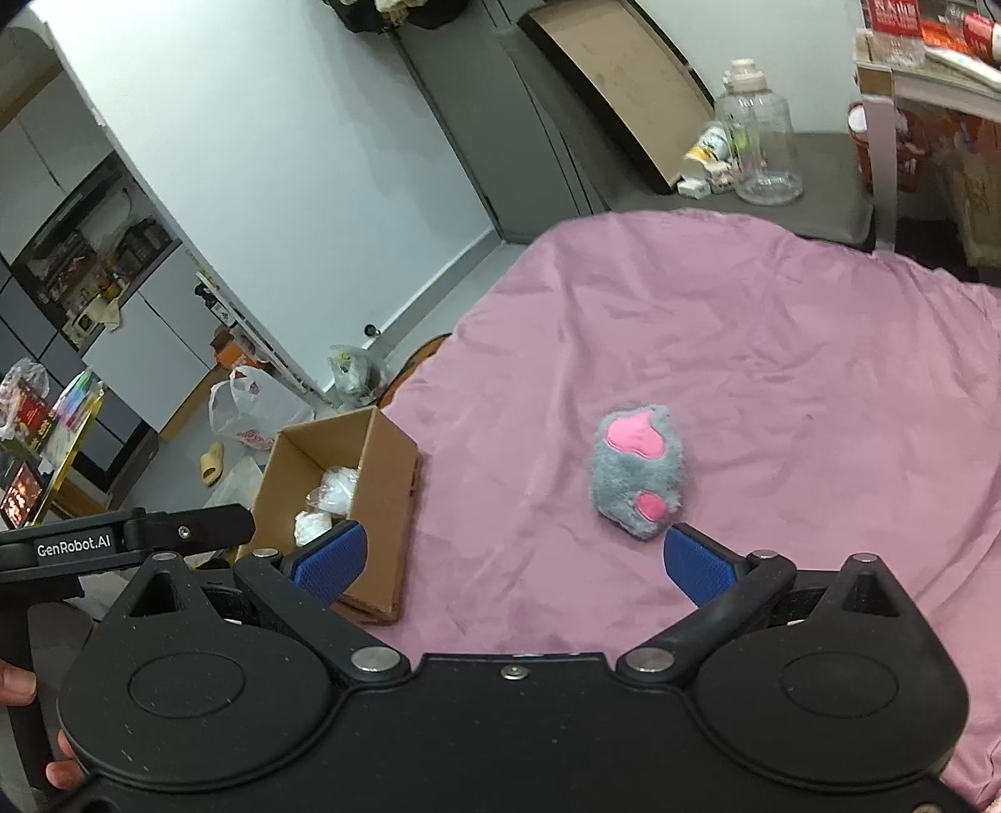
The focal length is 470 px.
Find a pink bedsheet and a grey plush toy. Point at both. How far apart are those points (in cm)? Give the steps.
Pink bedsheet: at (829, 382), depth ~ 34.6 cm
Grey plush toy: at (637, 444), depth ~ 32.7 cm
Offset in the image plane ~ 19.6 cm
Depth offset = 34.6 - 32.7 = 1.9 cm
Total distance = sqrt(offset in the image plane**2 + depth offset**2) = sqrt(19.6**2 + 1.9**2) = 19.7 cm
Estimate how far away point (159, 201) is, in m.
0.921
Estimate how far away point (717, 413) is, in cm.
38.8
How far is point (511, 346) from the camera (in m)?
0.569
